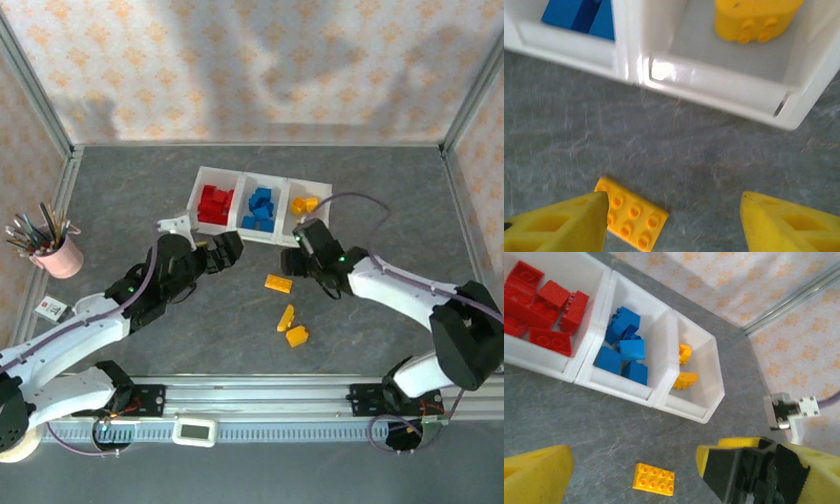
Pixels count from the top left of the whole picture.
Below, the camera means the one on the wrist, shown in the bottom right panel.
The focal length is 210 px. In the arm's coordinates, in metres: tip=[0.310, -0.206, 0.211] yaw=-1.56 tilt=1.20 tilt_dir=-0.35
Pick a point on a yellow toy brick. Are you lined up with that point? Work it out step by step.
Yellow toy brick: pixel (654, 479)
Where the gripper would land, going straight down: (550, 491)
Offset right in the image ≈ 0.126 m
Offset up in the image ≈ 0.024 m
Image right, in the arm's axes = (cos(yaw), sin(yaw)) = (cos(-1.56), sin(-1.56)) = (0.011, -1.000)
Image up, in the arm's axes = (-sin(yaw), cos(yaw)) = (1.000, 0.011)
Move = offset right × image right + offset up × image up = 0.126 × (0.011, -1.000) + 0.024 × (1.000, 0.011) = (0.025, -0.126) m
Goal = tip + move = (0.310, -0.206) + (0.025, -0.126) = (0.335, -0.332) m
Length of the move = √(0.025² + (-0.126)²) = 0.128 m
Lined up (within 0.02 m)? 0.128 ≥ 0.02, so no
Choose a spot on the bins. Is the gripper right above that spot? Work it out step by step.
Bins: pixel (661, 346)
Where the gripper would land, going straight down: (550, 491)
Offset right in the image ≈ 0.088 m
Offset up in the image ≈ 0.214 m
Image right, in the arm's axes = (cos(yaw), sin(yaw)) = (cos(-1.56), sin(-1.56)) = (0.011, -1.000)
Image up, in the arm's axes = (-sin(yaw), cos(yaw)) = (1.000, 0.011)
Move = offset right × image right + offset up × image up = 0.088 × (0.011, -1.000) + 0.214 × (1.000, 0.011) = (0.215, -0.086) m
Goal = tip + move = (0.310, -0.206) + (0.215, -0.086) = (0.525, -0.292) m
Length of the move = √(0.215² + (-0.086)²) = 0.232 m
Lined up (within 0.02 m)? 0.232 ≥ 0.02, so no
